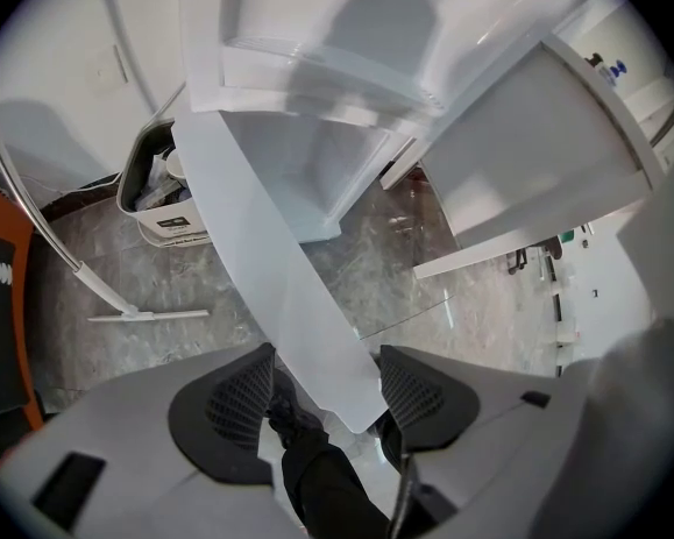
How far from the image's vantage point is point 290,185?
455 mm

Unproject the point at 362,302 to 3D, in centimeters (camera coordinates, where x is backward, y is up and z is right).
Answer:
(-55.3, -10.4, 8.2)

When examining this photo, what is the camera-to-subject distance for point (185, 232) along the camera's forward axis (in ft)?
1.006

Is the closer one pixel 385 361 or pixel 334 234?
pixel 385 361

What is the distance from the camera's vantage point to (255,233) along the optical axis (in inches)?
3.70

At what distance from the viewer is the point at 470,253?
0.465 meters

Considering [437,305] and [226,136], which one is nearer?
[226,136]

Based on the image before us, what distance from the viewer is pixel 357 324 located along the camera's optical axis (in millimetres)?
530

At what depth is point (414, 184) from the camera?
825mm

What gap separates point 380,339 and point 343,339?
50.5 cm

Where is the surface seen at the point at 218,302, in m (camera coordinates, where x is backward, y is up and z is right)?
(-0.394, -0.085, -0.305)

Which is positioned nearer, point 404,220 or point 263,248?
point 263,248

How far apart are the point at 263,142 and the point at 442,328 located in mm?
886

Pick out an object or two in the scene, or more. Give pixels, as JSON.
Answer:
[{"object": "dispenser", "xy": [338, 44]}]

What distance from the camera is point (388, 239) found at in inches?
25.92

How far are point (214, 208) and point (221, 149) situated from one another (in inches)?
1.75

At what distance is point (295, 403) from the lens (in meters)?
0.374

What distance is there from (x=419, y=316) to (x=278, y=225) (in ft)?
2.207
